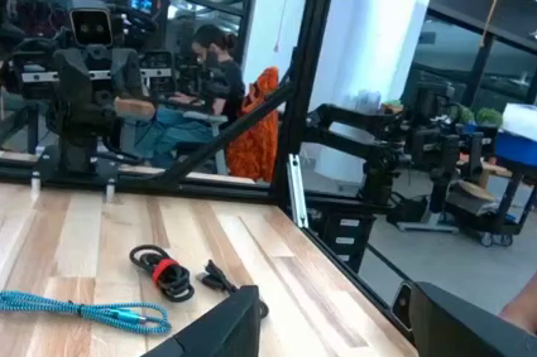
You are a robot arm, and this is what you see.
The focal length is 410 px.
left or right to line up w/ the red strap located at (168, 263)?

left

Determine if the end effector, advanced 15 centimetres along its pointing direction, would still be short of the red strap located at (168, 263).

Yes.

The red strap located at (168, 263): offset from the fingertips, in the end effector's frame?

15.1 centimetres to the left / 12.8 centimetres down / 30.8 centimetres forward.

